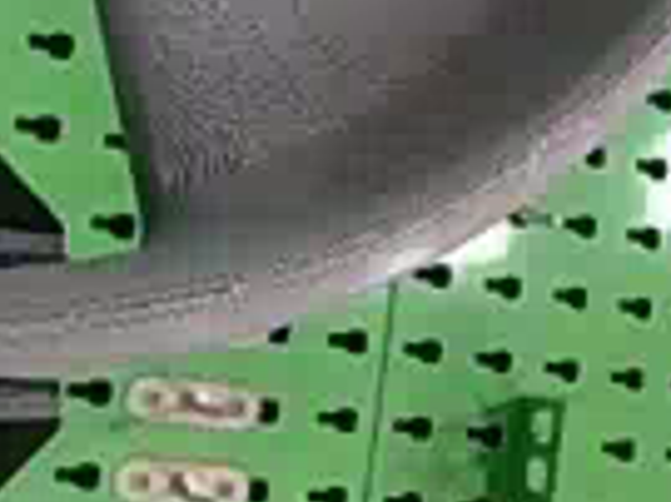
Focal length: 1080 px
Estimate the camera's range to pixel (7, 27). approximately 660 mm
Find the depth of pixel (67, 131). approximately 663 mm
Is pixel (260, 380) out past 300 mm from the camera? yes
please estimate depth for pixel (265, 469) approximately 669 mm
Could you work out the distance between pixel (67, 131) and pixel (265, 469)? approximately 233 mm
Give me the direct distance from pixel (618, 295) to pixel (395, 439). approximately 185 mm
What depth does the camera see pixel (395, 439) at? approximately 687 mm
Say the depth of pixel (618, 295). approximately 725 mm
